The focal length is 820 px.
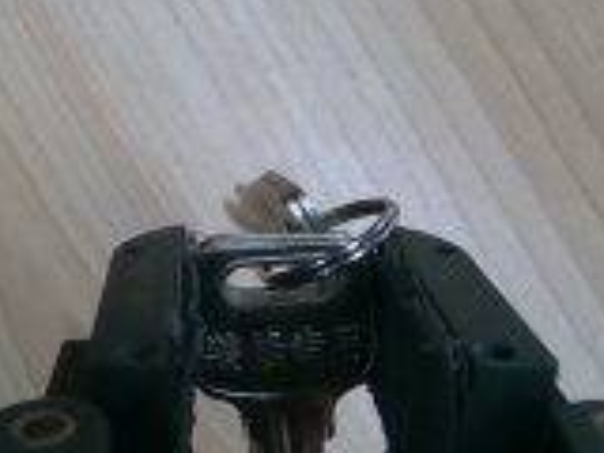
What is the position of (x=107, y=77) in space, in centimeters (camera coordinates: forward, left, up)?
(19.2, 4.6, 3.5)

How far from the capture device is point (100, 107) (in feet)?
0.625

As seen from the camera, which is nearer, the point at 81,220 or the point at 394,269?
the point at 394,269

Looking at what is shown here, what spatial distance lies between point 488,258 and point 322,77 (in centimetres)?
5.8

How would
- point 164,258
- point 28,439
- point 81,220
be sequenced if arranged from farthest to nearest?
point 81,220
point 164,258
point 28,439

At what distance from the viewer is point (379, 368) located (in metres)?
0.100

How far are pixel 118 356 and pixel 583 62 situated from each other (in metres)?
0.169

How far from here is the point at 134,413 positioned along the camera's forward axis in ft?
0.244

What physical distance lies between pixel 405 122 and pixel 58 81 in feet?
0.273

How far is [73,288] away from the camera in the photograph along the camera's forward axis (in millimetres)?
183

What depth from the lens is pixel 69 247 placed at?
185 millimetres

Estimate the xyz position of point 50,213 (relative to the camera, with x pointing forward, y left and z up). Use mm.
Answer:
(185, 58, 3)

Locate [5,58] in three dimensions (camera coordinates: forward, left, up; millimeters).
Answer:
(189, 70, 40)

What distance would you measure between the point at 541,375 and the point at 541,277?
130 millimetres

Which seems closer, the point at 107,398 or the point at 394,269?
the point at 107,398

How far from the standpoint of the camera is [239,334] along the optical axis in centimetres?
10.0

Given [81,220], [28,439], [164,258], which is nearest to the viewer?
[28,439]

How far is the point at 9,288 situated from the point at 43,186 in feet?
0.081

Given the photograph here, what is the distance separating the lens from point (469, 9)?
8.20 inches

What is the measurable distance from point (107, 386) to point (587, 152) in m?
0.162

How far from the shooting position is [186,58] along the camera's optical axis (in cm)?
19.6

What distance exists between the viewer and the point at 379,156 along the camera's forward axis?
19.9 centimetres

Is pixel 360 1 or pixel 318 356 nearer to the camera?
pixel 318 356
